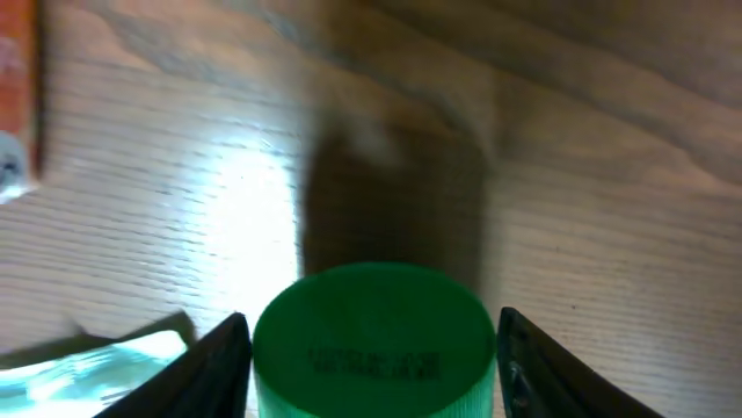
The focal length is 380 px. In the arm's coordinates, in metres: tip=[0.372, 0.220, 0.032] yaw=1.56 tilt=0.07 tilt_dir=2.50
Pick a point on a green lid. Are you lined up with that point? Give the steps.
Green lid: at (375, 336)
Where the gripper would land: (366, 345)
Error right in the picture ≈ 0.002 m
Error up in the picture ≈ 0.007 m
Picture right, in the arm's axes = (cos(yaw), sin(yaw)) = (cos(1.56), sin(1.56)) = (0.011, 1.000)
Picture up, in the arm's axes = (-sin(yaw), cos(yaw)) = (-1.000, 0.011)
Move = error right · picture right + error up · picture up = 0.002 · (0.011, 1.000) + 0.007 · (-1.000, 0.011) = (-0.007, 0.002) m
New position = tip + move = (0.372, 0.220) + (-0.007, 0.002) = (0.365, 0.222) m
Distance to move = √((-0.007)² + 0.002²) = 0.007 m
Lined up (within 0.02 m)? 0.007 < 0.02, so yes
